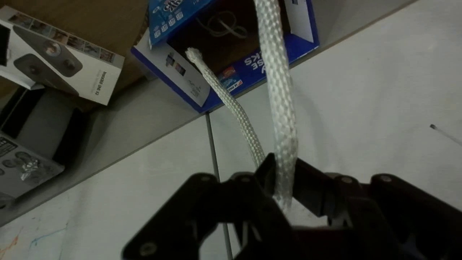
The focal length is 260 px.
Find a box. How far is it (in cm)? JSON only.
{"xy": [48, 59], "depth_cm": 54.5}
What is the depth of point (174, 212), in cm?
10.0
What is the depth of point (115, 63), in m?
0.592
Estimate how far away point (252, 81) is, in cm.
46.5
